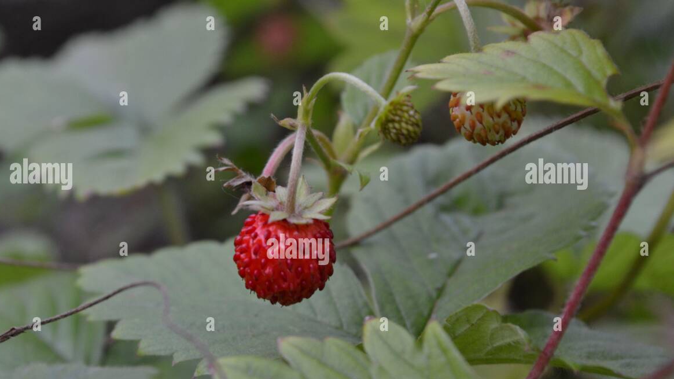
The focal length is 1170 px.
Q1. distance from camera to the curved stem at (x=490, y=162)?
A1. From where the picture was taken, the curved stem at (x=490, y=162) is about 15.3 centimeters away.

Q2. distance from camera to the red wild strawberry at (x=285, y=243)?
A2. From where the picture was taken, the red wild strawberry at (x=285, y=243) is about 13.9 centimeters away.

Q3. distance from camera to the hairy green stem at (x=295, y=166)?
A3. From where the picture was taken, the hairy green stem at (x=295, y=166) is about 13.7 centimeters away.

